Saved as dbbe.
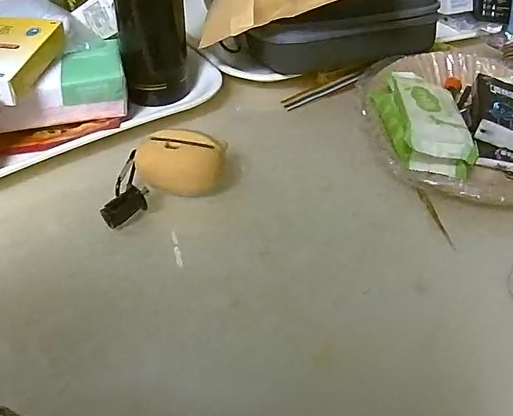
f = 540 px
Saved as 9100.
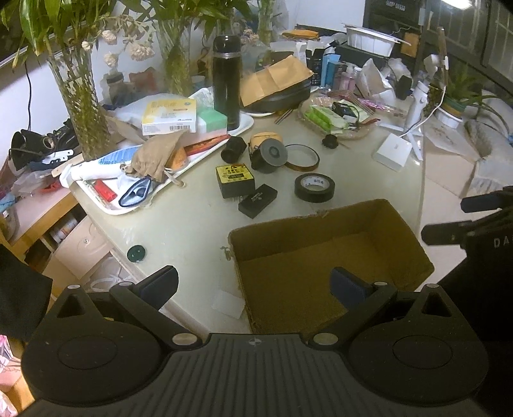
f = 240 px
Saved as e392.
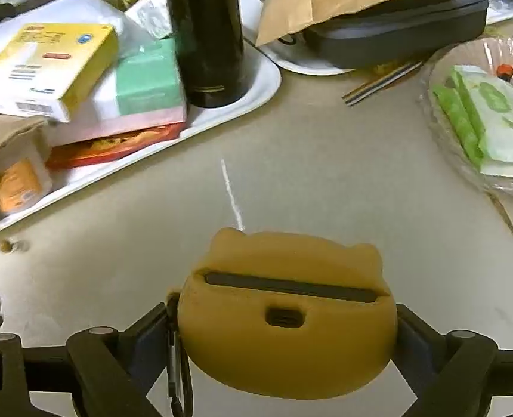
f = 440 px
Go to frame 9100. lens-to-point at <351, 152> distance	530 mm.
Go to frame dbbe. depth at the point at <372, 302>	350 mm.
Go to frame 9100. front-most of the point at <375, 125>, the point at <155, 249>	The point at <155, 249>.
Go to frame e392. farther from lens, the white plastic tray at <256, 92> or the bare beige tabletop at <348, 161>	The white plastic tray.
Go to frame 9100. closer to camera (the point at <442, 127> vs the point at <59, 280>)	The point at <59, 280>.
